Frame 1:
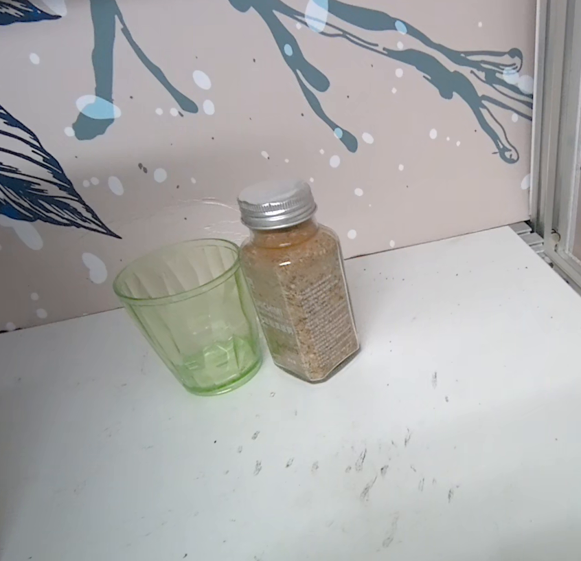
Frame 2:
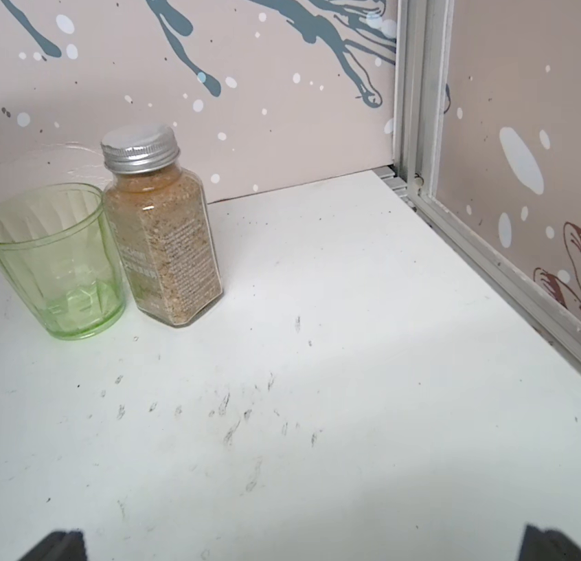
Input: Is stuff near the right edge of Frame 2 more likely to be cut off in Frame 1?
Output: yes
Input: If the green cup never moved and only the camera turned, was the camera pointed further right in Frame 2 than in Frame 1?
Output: yes
